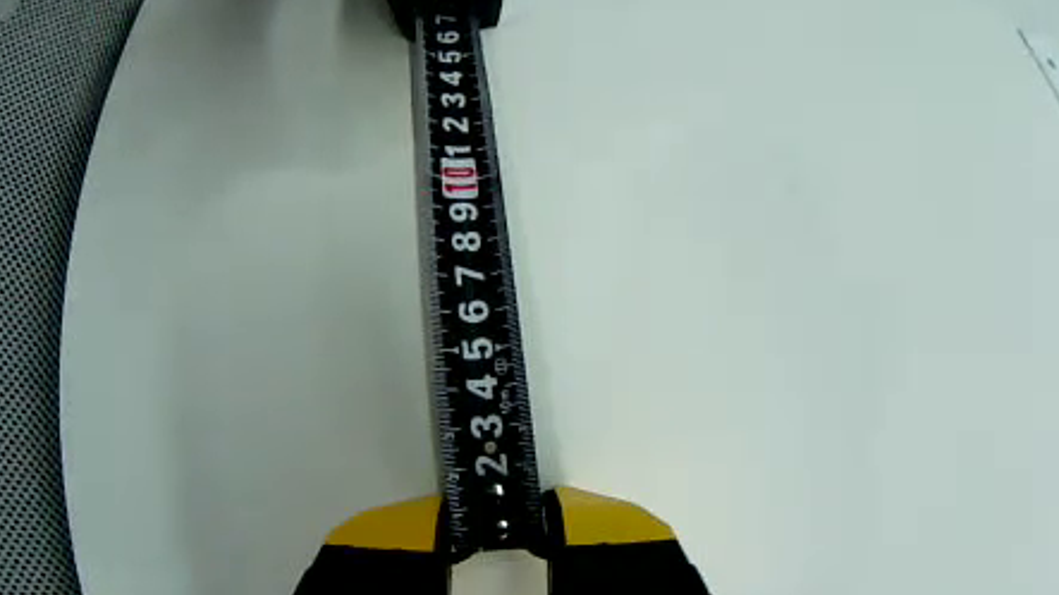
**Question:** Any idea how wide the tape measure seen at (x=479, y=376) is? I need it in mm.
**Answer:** About 22 mm, judging by the image.

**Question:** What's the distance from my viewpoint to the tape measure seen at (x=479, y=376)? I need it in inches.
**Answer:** I'd estimate 4.8 in.

